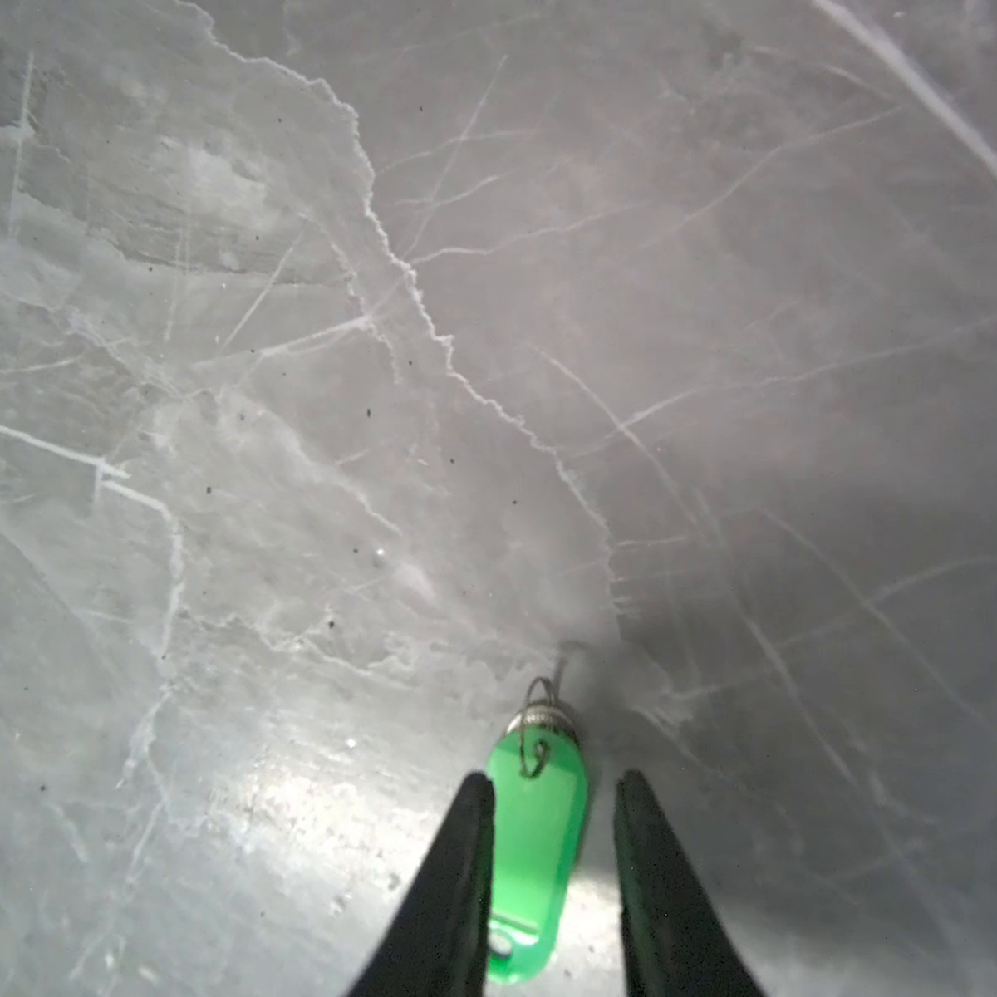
Measured from the fingertips, the green key tag is 20 millimetres away.
